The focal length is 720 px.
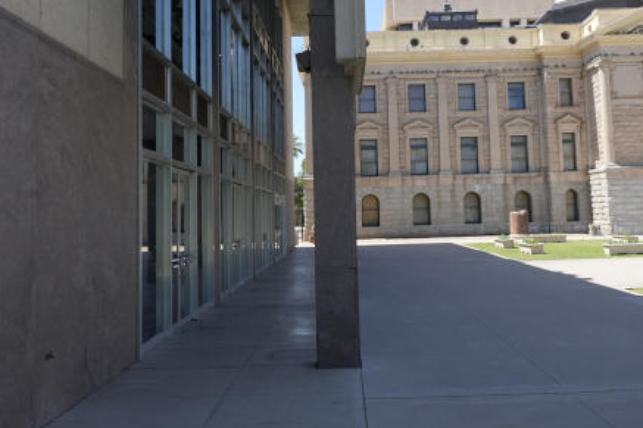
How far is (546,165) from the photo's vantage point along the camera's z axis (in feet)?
175

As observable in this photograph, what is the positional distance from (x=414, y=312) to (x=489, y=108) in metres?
42.8

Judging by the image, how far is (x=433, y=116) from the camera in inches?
2134

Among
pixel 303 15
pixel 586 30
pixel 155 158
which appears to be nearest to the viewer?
pixel 155 158

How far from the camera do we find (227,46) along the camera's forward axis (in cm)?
1713

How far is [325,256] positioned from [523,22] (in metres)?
69.9

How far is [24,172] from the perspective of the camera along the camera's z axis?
20.5ft

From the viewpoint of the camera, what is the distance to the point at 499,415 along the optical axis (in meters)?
6.69

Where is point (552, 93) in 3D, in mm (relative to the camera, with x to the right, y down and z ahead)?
(17543, -9156, 52710)

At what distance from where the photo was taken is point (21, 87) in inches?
242

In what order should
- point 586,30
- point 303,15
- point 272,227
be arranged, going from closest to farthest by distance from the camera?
1. point 272,227
2. point 303,15
3. point 586,30

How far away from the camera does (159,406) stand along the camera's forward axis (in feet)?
24.5

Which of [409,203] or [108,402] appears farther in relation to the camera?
[409,203]

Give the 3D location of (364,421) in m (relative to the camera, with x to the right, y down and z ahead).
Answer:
(0.41, 1.85, 6.69)

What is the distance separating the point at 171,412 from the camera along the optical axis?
7235 millimetres

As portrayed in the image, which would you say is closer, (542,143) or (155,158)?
(155,158)

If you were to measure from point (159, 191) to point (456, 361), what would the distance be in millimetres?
5171

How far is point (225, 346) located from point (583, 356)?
16.1 ft

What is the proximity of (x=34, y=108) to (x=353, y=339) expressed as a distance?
4.60m

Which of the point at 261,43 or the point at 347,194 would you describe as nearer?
the point at 347,194

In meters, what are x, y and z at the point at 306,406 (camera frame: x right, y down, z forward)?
(-0.12, 1.86, 7.28)

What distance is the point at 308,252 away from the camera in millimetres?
36813

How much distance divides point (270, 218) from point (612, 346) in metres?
18.5
